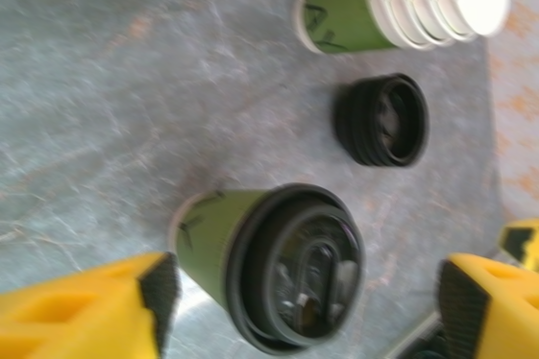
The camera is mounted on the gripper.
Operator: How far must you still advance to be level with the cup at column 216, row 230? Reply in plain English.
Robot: About 3.6 in, forward only.
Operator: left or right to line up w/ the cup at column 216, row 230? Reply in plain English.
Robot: Left, no doubt.
